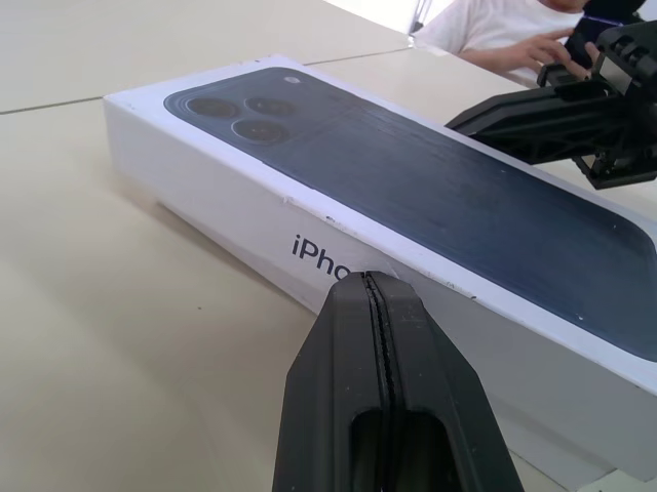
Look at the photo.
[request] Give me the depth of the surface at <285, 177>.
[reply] 112mm
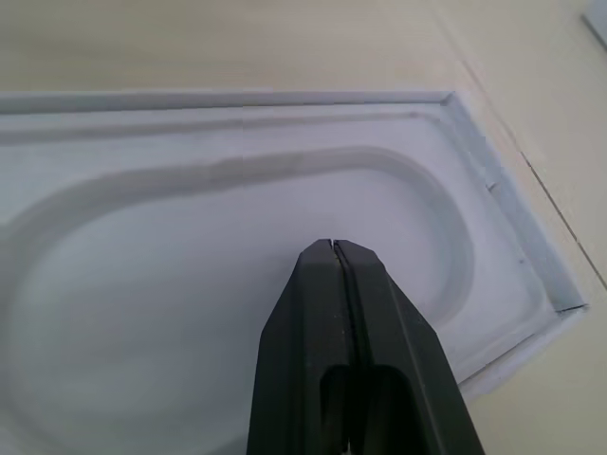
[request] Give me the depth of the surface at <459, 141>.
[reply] 156mm
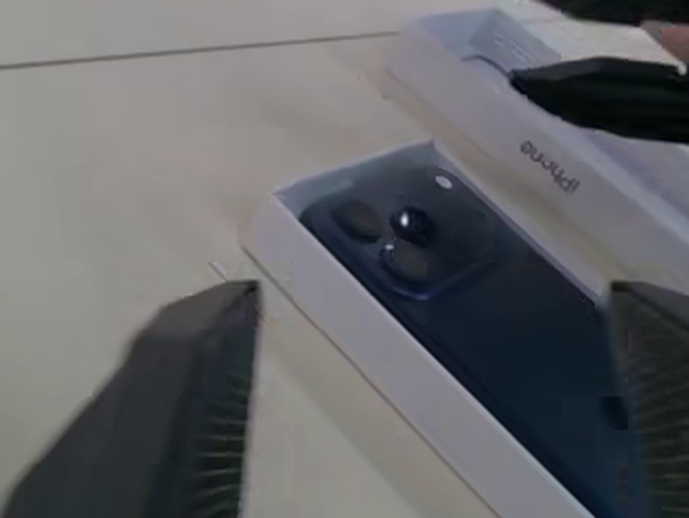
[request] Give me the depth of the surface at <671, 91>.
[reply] 282mm
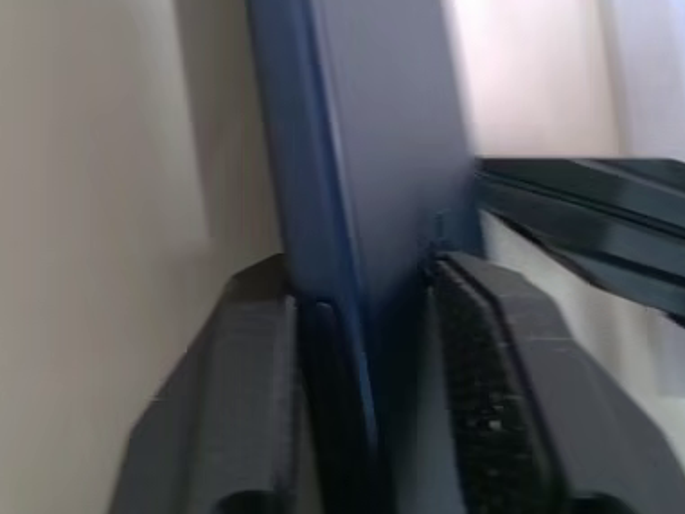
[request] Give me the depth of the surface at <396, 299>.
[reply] 91mm
